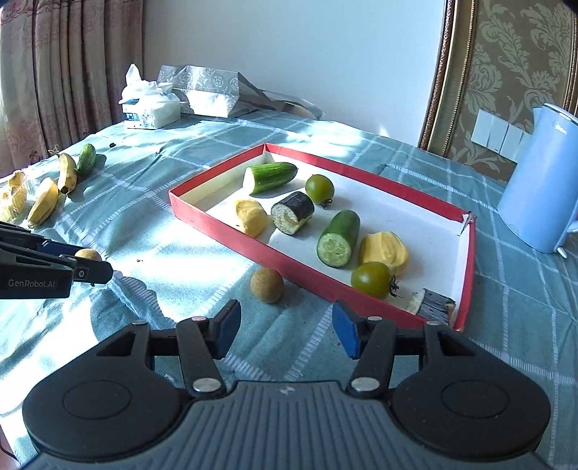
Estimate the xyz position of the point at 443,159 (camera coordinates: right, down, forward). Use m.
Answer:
(0.357, -0.184, 0.522)

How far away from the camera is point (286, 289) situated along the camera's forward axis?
23.1cm

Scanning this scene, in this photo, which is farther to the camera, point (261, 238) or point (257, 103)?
point (257, 103)

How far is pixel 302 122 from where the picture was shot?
0.59m

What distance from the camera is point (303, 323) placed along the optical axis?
0.21 metres

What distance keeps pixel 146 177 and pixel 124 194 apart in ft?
0.16

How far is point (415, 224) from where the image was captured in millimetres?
308

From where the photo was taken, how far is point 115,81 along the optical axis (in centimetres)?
84.6

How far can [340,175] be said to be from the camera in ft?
1.18

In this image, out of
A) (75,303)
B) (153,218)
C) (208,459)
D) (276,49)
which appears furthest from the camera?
(276,49)

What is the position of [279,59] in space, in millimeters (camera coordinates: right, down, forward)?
(-23, -567, 711)

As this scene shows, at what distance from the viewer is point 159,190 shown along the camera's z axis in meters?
0.33

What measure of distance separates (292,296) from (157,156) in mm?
368

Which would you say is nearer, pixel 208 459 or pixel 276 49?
pixel 208 459

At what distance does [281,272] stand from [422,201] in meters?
0.21

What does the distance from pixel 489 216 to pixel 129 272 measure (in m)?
0.51

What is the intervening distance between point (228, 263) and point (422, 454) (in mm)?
233

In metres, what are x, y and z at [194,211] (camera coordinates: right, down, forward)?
(-0.092, -0.030, 0.259)

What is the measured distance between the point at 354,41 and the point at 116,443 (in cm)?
81.8

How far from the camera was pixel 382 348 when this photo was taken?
72 millimetres

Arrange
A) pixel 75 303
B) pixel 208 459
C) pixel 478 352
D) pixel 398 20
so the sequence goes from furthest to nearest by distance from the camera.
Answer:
1. pixel 398 20
2. pixel 75 303
3. pixel 478 352
4. pixel 208 459

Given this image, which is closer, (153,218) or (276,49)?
(153,218)

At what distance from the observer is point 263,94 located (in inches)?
24.82
